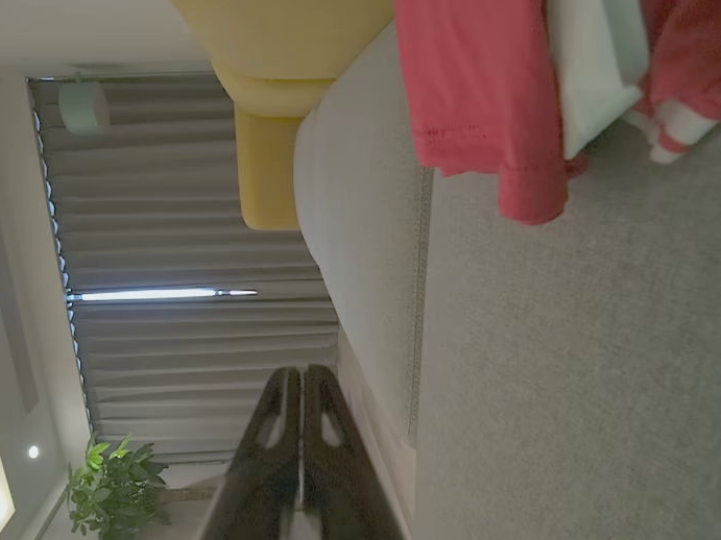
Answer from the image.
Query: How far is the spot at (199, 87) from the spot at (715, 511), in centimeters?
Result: Measured in 3D, the distance from the spot at (199, 87) to the spot at (715, 511) is 369.5 centimeters.
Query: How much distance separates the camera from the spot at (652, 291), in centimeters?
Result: The camera sees the spot at (652, 291) at a depth of 16.4 centimeters.
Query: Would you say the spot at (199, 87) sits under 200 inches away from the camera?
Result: yep
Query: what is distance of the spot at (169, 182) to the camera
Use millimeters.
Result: The range from the camera to the spot at (169, 182) is 3516 millimeters.
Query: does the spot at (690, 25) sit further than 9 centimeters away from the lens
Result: yep
